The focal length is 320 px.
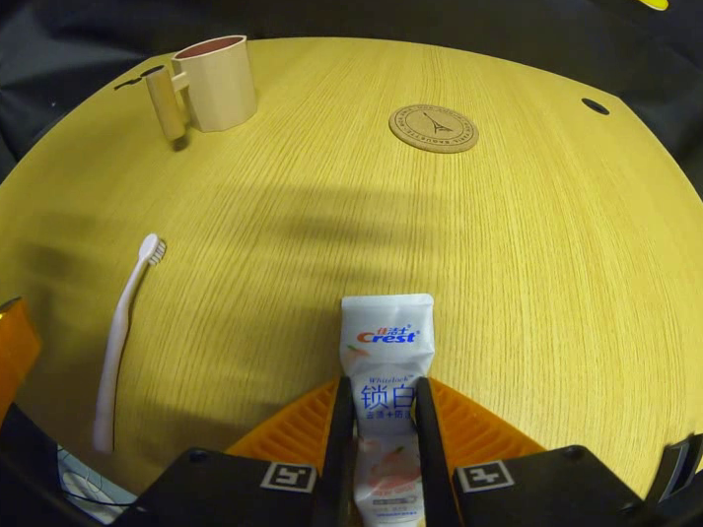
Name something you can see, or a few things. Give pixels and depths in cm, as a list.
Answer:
- side handle (166, 104): 21.0 cm
- pale pink toothbrush (120, 338): 15.8 cm
- yellow wood-grain desk (556, 259): 19.1 cm
- round brown engraved coaster (433, 127): 27.1 cm

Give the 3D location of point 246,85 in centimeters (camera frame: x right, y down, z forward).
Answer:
(-11.1, -19.9, 25.8)

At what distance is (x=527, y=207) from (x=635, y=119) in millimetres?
468

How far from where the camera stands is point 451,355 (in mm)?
161

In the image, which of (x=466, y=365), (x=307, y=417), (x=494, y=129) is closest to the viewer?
(x=307, y=417)

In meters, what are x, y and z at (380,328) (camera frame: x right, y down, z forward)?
(0.013, 0.033, 0.139)

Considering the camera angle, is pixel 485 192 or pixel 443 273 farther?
pixel 485 192

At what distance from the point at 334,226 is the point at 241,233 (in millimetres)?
65

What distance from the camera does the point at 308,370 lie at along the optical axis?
0.523 ft

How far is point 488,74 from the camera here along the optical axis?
367 mm

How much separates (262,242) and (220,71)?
0.195 meters

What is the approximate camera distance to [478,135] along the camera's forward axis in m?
0.267

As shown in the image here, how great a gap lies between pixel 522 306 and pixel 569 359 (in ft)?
0.167

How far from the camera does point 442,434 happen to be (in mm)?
93

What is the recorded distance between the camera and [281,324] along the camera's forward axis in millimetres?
174

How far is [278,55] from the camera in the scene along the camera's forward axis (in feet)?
1.333

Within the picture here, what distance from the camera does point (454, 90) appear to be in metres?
0.327

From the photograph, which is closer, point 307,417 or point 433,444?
point 433,444
